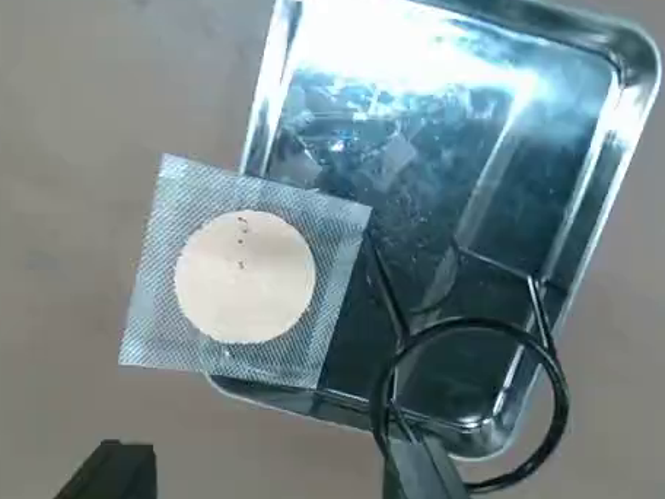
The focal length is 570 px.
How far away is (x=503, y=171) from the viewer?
1.093 ft

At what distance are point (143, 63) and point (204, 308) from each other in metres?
0.148

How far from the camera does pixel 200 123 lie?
1.098ft

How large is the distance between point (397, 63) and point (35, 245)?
25.1cm

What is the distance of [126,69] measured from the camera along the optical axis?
1.082 ft

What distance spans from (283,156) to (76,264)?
0.152 meters

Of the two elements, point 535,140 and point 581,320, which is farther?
point 581,320

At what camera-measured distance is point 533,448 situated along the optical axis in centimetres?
36.9

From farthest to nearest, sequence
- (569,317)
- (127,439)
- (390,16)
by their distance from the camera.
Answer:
(127,439) → (569,317) → (390,16)

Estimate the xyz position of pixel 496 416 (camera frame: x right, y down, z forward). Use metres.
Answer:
(0.105, 0.107, 0.361)

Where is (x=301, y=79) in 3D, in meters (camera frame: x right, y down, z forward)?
(-0.018, -0.097, 0.326)

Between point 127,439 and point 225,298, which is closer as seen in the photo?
point 225,298

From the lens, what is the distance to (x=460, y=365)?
35.8 cm

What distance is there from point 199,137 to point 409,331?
17.2 centimetres

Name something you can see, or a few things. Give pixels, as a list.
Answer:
- wire stand [473,393]

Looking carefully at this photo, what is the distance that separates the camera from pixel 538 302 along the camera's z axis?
0.345 meters

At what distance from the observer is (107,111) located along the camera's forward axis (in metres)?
0.335

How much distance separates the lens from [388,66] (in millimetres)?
323
